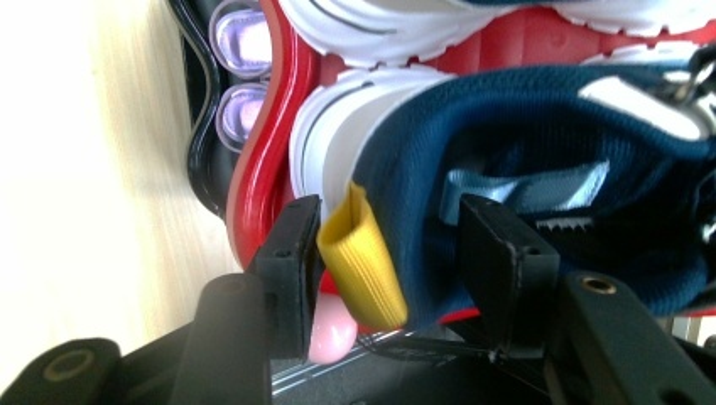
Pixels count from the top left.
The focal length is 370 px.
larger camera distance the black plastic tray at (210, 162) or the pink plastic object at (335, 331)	The black plastic tray
